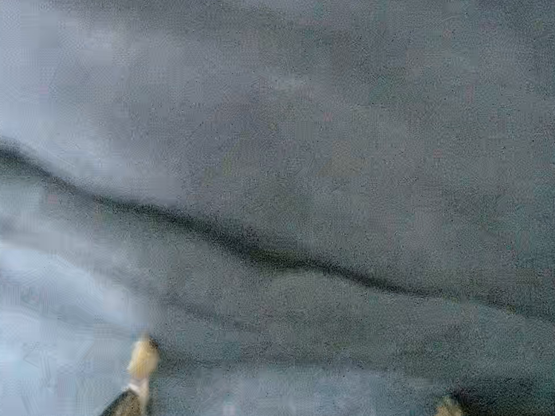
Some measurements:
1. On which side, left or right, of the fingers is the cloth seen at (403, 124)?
right
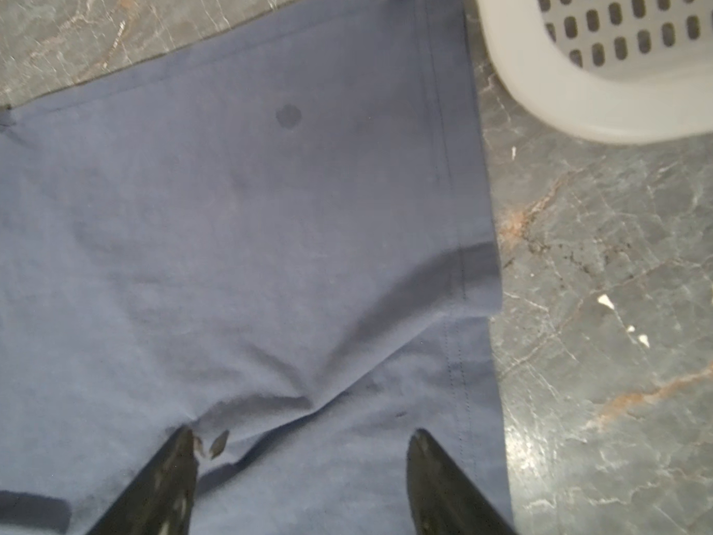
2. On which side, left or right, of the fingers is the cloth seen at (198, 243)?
left
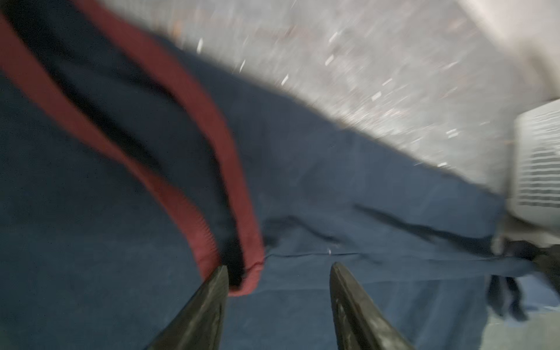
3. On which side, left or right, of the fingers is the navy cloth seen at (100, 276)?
left
